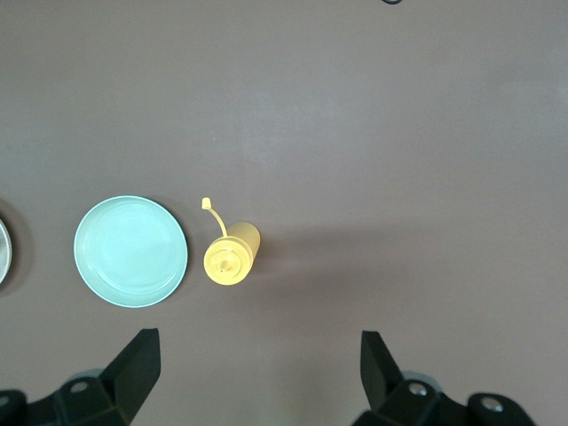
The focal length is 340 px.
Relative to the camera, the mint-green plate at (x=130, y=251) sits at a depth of 60.7 centimeters.
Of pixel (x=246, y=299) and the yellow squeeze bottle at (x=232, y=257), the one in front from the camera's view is the yellow squeeze bottle at (x=232, y=257).
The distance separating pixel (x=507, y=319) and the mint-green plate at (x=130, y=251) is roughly 69.5 centimeters.
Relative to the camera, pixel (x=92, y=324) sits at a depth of 63.4 centimeters.
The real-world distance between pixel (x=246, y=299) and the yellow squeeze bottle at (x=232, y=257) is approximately 21.4 centimeters.
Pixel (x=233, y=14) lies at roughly 56.5 centimeters from the camera.
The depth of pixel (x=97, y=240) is 60.1 centimeters.
